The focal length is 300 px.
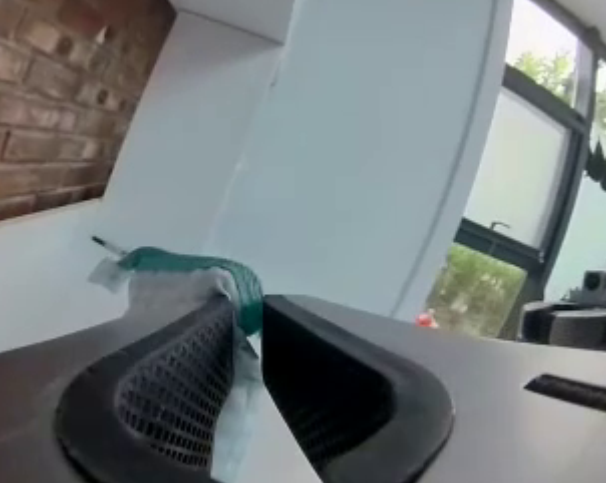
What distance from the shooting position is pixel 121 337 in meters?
0.076

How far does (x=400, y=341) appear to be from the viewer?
0.088m

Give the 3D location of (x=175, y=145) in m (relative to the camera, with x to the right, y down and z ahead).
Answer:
(-0.233, -0.171, 0.505)

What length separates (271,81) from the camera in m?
0.505

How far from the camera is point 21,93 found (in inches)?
10.62

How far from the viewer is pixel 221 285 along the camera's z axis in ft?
0.372

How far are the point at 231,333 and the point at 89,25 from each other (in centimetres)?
52.8

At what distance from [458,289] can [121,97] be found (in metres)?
1.765

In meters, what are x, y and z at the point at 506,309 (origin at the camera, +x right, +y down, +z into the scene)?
(1.214, 0.459, 1.783)

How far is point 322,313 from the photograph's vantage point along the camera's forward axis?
0.104 meters

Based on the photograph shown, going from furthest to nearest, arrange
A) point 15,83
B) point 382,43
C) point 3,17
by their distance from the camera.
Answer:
point 382,43 → point 15,83 → point 3,17

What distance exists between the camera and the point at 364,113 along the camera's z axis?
97.5cm

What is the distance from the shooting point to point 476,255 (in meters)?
1.616

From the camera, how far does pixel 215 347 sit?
10.5 cm

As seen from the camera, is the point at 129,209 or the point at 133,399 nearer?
the point at 133,399

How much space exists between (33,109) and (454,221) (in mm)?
1304

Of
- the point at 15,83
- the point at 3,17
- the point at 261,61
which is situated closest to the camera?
the point at 3,17

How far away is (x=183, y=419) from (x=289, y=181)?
92.7cm

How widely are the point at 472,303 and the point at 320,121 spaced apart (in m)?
1.390

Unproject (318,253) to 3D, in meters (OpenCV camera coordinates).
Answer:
(0.052, 0.042, 1.076)

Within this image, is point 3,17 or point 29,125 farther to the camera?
point 29,125

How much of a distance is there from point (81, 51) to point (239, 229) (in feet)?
2.346
